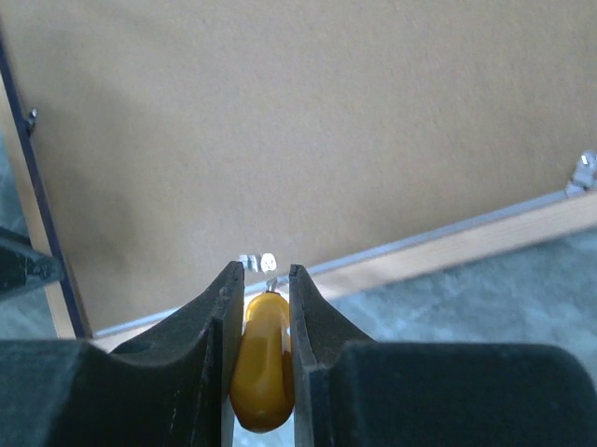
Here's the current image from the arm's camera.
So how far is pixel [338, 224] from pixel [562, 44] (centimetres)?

13.7 centimeters

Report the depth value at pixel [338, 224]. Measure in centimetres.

22.4 centimeters

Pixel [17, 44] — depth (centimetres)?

28.6 centimeters

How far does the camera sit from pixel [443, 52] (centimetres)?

20.6 centimeters

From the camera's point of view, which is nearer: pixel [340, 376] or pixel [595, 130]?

Pixel [340, 376]

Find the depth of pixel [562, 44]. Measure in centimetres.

19.2 centimeters

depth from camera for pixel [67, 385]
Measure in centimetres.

3.1 centimeters

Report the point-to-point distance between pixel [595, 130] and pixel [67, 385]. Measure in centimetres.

23.0 centimeters

